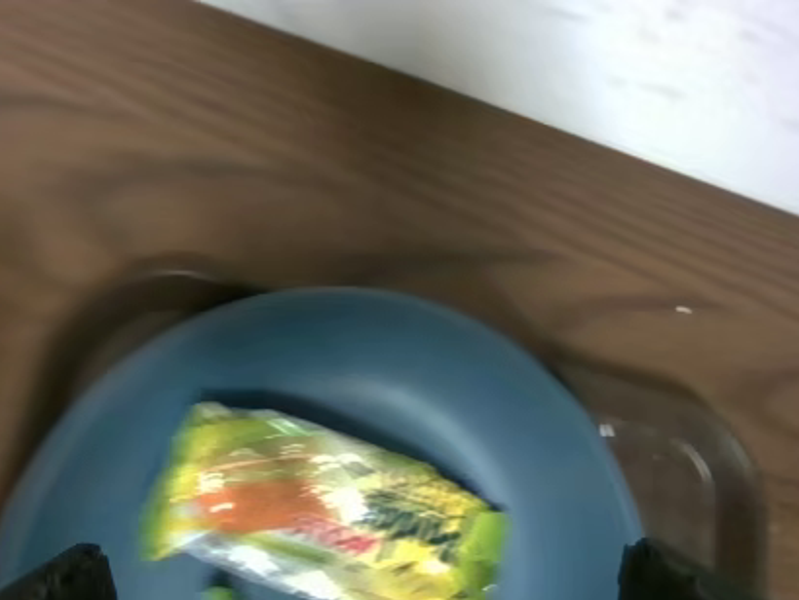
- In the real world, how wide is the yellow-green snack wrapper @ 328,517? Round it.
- 5 cm.
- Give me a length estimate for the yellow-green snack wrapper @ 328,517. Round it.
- 12 cm.
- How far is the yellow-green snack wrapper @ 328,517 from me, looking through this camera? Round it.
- 21 cm.
